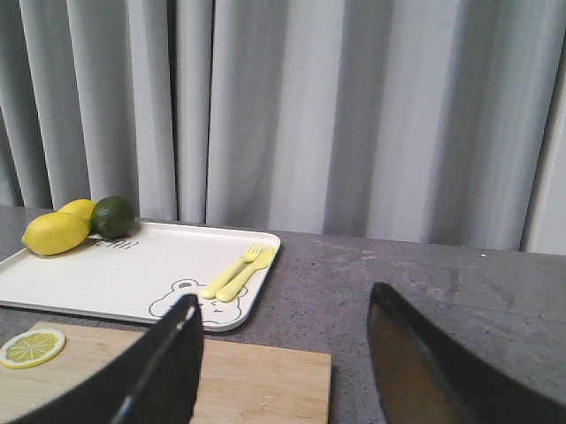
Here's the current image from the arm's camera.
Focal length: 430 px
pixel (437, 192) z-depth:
733 millimetres.
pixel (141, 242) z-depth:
715 millimetres.
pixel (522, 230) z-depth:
726 millimetres.
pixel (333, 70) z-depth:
692 millimetres.
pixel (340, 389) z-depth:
421 millimetres.
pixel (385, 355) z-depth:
98 millimetres.
